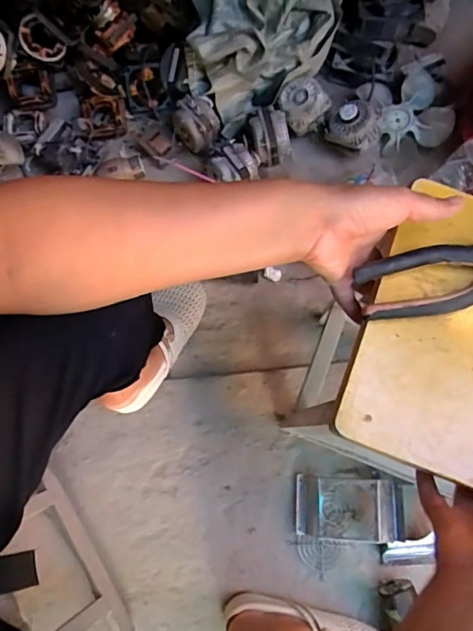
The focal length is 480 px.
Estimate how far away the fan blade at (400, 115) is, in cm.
90.2
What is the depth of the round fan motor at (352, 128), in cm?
86.8
